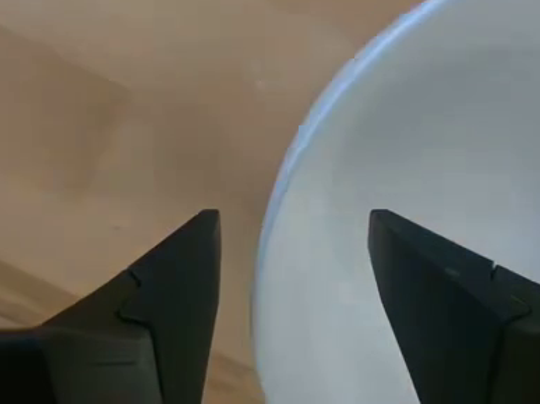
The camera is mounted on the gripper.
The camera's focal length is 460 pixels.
(1) Forward distance along the tool axis, fingertips to the white bowl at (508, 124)?
Solution: About 1.8 inches, forward only.
(2) The white bowl on the left side of the tool? Reply YES or NO.
Solution: NO
(3) In the wrist camera's image, what's the vertical gap between the white bowl and the gripper's pointing direction?
Solution: Shift 0.5 inches up to line up.
